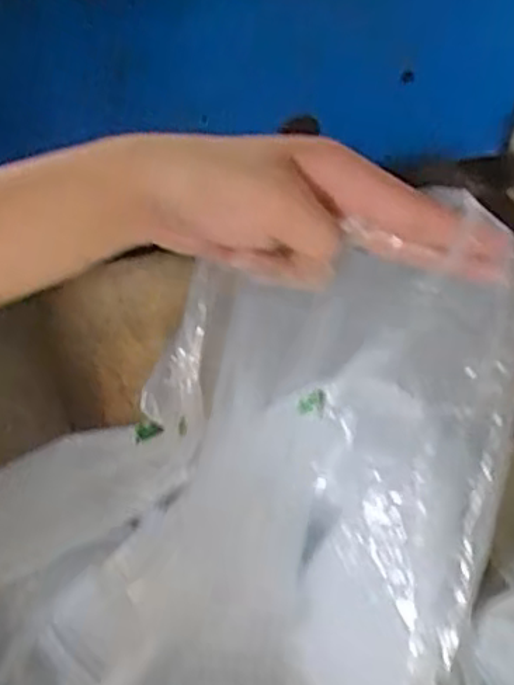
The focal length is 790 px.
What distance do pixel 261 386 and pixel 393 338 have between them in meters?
0.08

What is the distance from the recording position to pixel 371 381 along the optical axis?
0.45 m

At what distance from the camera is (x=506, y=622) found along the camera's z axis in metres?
0.59

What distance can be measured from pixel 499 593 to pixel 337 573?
0.22m

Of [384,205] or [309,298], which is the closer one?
[384,205]

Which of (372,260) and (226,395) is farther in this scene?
(226,395)

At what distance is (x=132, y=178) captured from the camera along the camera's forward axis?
35.1 centimetres

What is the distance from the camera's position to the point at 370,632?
1.484 feet

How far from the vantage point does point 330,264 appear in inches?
14.53

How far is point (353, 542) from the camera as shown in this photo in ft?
1.47

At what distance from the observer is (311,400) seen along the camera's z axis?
45.7 centimetres

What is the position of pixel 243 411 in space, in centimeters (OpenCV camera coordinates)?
(-0.8, 4.0, 45.2)

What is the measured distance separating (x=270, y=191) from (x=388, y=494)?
0.19 m

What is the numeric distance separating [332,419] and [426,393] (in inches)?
2.24

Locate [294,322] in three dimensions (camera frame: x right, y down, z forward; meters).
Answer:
(0.019, -0.011, 0.428)

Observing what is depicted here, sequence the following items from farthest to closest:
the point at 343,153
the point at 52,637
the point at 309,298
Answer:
the point at 52,637, the point at 309,298, the point at 343,153

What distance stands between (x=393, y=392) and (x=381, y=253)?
96 millimetres

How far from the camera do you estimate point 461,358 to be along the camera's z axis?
421mm

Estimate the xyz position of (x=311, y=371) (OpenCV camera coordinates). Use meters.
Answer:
(0.030, 0.016, 0.447)

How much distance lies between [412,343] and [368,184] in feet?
0.32

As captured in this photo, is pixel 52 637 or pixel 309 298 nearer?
pixel 309 298

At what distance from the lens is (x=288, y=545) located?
1.508ft

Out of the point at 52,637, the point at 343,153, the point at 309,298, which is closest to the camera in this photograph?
the point at 343,153
